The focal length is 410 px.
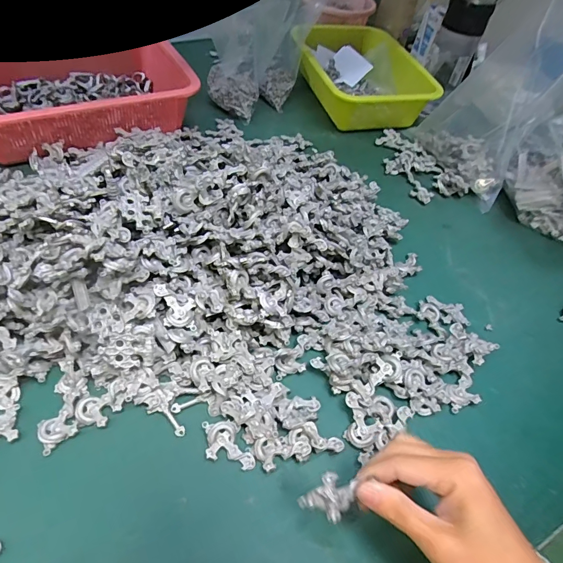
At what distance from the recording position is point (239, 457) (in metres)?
0.329

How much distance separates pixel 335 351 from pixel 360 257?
10.7 cm

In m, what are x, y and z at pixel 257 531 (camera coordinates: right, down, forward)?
(-0.018, 0.185, 0.303)

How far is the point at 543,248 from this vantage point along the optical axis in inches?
21.75

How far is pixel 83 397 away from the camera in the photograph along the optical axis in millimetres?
341

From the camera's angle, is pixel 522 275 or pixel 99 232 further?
pixel 522 275

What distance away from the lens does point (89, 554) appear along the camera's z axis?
0.284 metres

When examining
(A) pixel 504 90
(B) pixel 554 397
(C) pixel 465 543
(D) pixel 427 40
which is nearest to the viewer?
(C) pixel 465 543

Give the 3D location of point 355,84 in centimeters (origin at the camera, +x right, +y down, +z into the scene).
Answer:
(14.3, -37.9, 79.0)

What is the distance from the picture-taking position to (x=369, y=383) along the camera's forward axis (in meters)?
0.371

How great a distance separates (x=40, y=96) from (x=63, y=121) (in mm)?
64

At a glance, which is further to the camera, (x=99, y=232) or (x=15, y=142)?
(x=15, y=142)

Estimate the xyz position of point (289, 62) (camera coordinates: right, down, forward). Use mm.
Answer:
(14, -396, 741)

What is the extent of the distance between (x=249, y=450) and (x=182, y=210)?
225 millimetres

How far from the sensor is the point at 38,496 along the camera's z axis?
301 mm

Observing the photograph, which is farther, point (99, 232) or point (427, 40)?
point (427, 40)

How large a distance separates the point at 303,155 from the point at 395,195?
14.8 cm

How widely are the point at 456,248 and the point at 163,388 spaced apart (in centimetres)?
39.4

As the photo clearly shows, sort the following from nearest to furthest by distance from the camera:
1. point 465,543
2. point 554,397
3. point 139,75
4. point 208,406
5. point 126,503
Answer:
point 465,543
point 126,503
point 208,406
point 554,397
point 139,75

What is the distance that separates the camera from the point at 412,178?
0.617 metres

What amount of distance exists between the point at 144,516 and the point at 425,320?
32.1 centimetres

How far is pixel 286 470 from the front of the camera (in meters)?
0.327

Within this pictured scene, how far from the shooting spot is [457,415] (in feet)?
1.222
